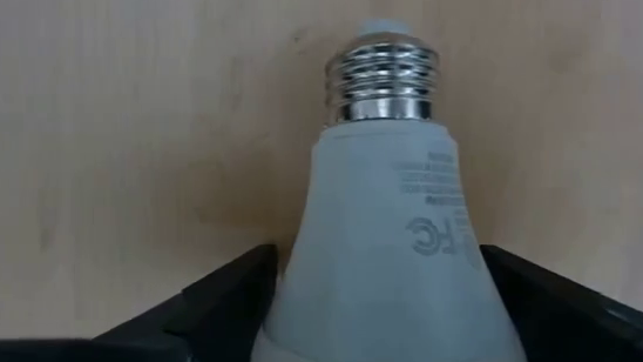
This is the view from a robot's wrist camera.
From the viewpoint of this photo, the point at 217,344 is 0.069 metres away.
Relative to the camera, the lightbulb seen at 390,274 sits at a depth of 0.066 metres.
Seen from the camera, the point at 464,128 lies at a depth of 0.103 metres.
Relative to the camera, the point at 70,148 is deeper than the point at 404,332 by 0.040 metres.
The point at 201,359 sits 0.063 metres from the camera.
The estimated depth of the point at 438,346 from the camera is 0.063 metres.
The Euclidean distance from the lightbulb seen at 390,274 to the point at 70,148 measures 0.090 metres.
The point at 469,238 lies at roughly 0.076 metres from the camera.
